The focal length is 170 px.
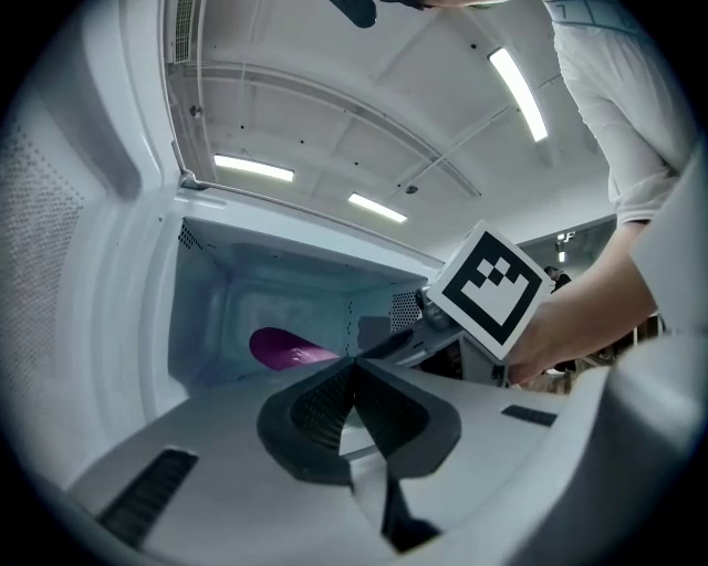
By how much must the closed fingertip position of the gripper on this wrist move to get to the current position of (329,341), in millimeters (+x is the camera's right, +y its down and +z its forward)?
(-71, 98, 287)

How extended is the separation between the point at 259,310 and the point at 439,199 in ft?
13.396

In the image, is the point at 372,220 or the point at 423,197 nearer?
the point at 423,197

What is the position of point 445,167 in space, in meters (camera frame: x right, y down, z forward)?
(1.534, -1.916, 2.313)

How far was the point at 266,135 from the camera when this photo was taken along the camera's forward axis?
2.055m

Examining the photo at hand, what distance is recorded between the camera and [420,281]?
0.789ft

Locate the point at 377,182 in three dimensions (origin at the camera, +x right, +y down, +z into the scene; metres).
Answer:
(0.479, -2.025, 3.168)

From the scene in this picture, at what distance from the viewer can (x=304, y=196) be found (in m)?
3.718

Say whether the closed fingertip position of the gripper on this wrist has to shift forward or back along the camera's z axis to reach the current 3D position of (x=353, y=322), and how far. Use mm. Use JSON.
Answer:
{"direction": "forward", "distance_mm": 270}

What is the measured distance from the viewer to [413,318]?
242mm

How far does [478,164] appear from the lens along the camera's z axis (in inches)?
83.80

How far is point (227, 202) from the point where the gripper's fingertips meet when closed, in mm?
172

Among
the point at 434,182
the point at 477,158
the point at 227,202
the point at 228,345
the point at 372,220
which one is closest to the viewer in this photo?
the point at 227,202

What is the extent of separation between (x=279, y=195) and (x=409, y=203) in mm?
3163

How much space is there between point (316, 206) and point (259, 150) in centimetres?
195.4

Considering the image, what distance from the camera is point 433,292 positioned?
106mm

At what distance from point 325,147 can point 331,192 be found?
122.4 cm

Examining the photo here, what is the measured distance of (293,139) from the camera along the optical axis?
7.281 ft

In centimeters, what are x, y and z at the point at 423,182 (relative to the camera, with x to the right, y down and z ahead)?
(136.0, -194.0, 291.6)

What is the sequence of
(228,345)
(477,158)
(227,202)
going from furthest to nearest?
(477,158) → (228,345) → (227,202)

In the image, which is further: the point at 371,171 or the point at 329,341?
the point at 371,171

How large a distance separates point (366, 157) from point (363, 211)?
1.712m

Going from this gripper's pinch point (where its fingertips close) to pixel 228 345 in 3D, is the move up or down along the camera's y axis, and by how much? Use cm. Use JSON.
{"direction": "down", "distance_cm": 9.3}

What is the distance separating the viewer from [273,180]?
317.0cm

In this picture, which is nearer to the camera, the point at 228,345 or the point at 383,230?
the point at 228,345

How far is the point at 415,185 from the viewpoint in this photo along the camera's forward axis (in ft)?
9.889

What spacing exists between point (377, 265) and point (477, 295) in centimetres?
12.5
